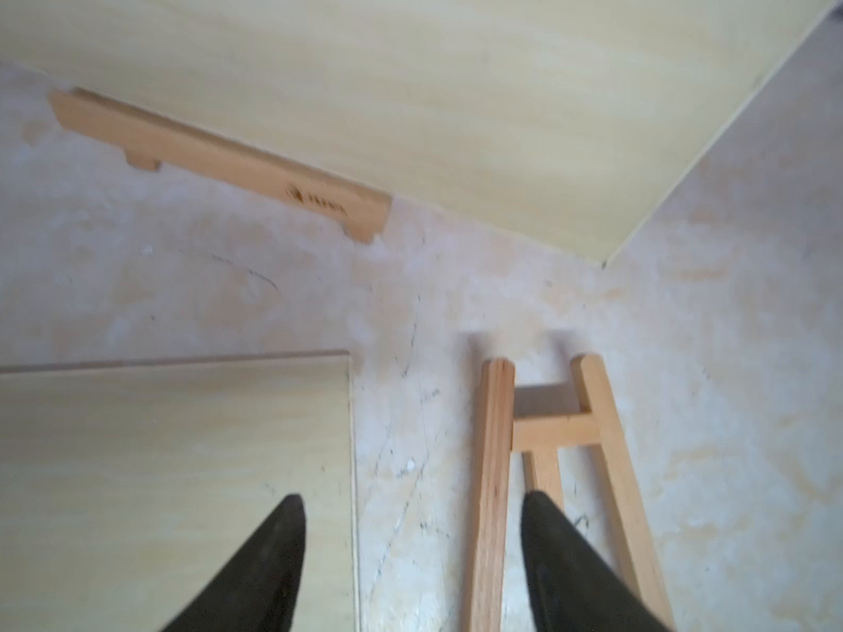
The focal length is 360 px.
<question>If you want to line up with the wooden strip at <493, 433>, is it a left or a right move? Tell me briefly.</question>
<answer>The wooden strip at <493, 433> lies to the gripper's right.</answer>
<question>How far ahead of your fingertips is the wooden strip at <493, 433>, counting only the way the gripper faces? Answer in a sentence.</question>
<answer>Measured along the approach axis, the fingertips are short of the wooden strip at <493, 433> by 10.5 cm.</answer>
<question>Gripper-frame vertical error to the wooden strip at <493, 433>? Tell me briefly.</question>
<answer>Move the gripper 7.6 cm down.</answer>
